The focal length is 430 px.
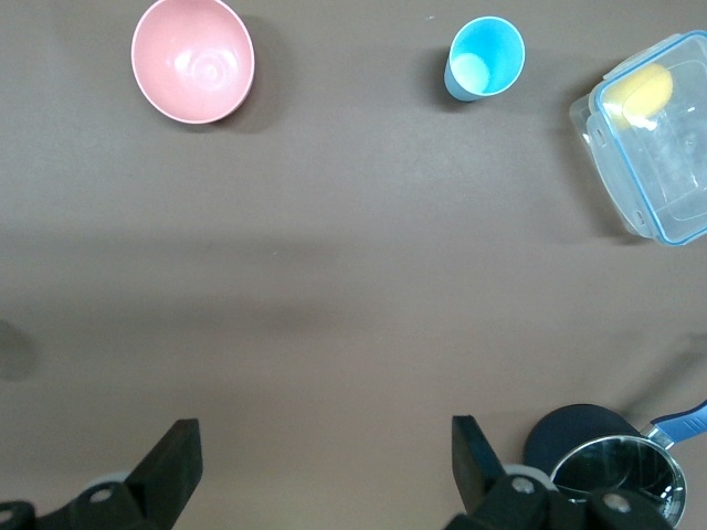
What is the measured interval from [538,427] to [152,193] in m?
0.60

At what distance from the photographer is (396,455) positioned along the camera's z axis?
0.60 meters

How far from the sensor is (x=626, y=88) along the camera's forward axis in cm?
45.9

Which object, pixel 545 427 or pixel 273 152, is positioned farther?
pixel 545 427

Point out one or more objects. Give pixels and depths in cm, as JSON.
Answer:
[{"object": "dark pot", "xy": [605, 465], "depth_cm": 56.3}]

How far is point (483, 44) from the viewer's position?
481mm

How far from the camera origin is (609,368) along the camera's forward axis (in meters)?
0.58

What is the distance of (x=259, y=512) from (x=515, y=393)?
1.345 feet

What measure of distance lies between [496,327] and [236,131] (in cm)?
41.9

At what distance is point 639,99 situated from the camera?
1.529 ft

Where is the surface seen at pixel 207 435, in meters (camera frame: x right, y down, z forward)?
(-0.211, 0.239, 0.602)

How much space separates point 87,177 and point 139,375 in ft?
0.90

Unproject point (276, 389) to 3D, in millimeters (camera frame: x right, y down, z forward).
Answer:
(-109, 169, 588)

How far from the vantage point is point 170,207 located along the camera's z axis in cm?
54.5

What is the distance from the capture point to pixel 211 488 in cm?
61.8

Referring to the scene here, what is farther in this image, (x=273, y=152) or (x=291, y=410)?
(x=291, y=410)

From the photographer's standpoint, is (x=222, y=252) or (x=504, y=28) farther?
(x=222, y=252)

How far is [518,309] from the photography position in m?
0.56
